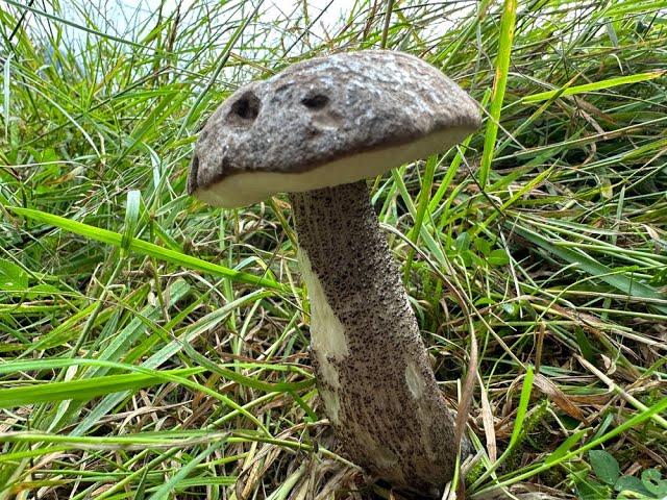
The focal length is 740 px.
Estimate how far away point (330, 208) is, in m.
0.24
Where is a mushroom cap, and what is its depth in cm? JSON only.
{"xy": [327, 127], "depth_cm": 19.4}
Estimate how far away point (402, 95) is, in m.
0.20
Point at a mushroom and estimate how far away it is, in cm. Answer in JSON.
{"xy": [347, 241], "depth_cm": 24.2}
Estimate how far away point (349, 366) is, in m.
0.25
